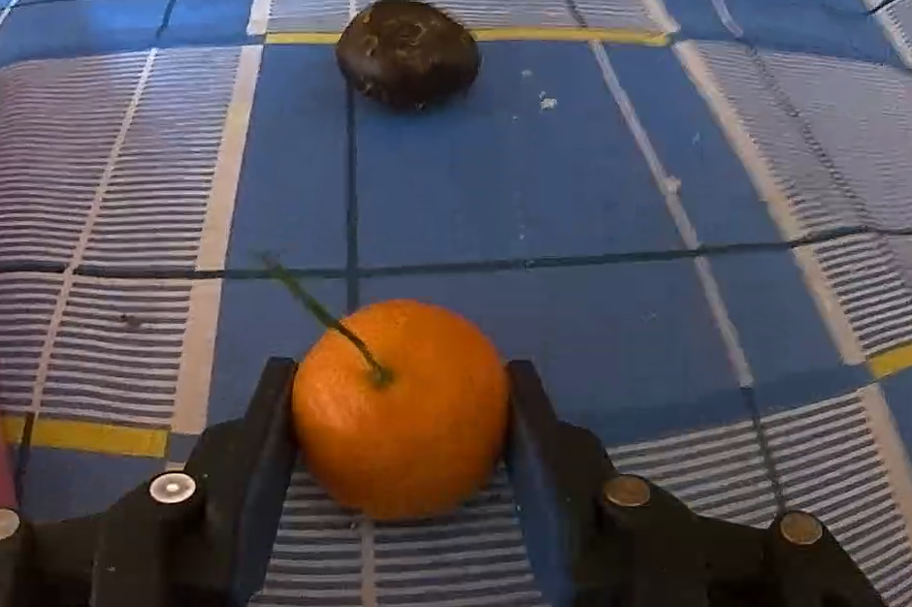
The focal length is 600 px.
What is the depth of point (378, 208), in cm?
16.3
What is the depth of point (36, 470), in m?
0.108
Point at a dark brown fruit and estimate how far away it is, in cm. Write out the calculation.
Position in the image: (404, 52)
Edges: (347, 25), (469, 86)
Size in pixels = sqrt((469 - 347)^2 + (86 - 25)^2) = 136 px
True size: about 4.4 cm
Depth = focal length * true size / size in pixels = 600 * 4.4 / 136 = 19.4 cm
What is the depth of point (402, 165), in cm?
17.5
